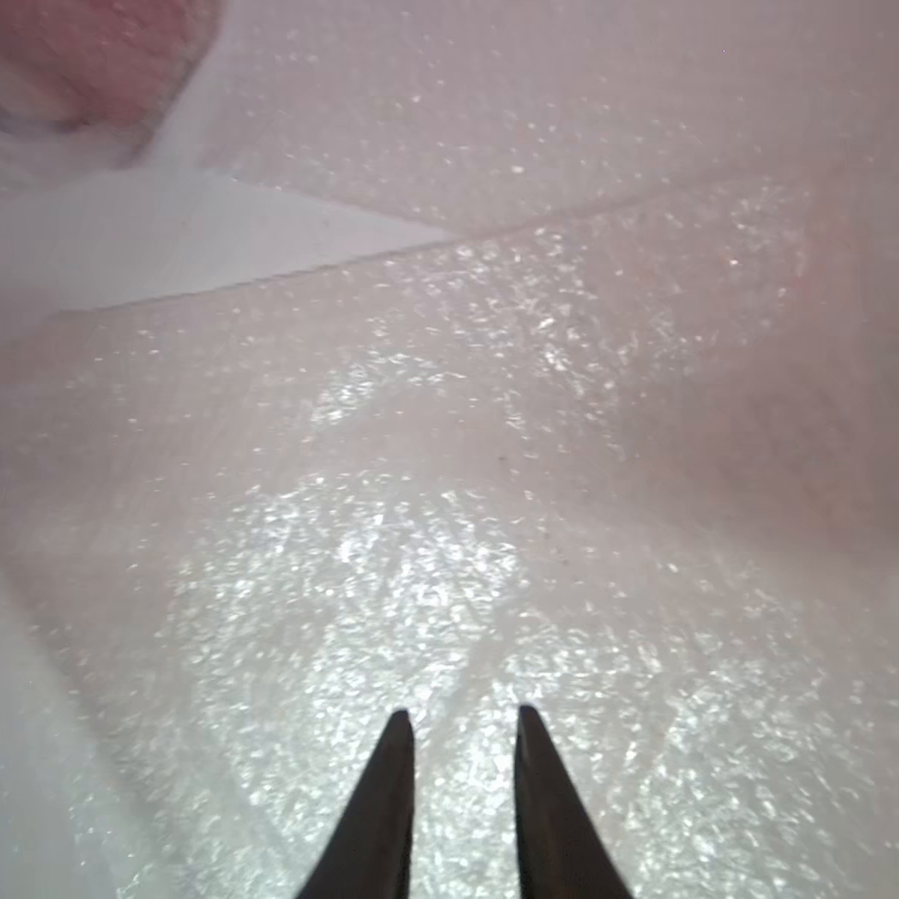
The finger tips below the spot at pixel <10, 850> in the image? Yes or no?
No.
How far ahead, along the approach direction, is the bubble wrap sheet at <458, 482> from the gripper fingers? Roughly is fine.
The bubble wrap sheet at <458, 482>: 12cm.
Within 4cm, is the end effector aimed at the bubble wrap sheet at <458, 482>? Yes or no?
yes
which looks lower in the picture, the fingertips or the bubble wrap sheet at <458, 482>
The fingertips are lower in the picture.
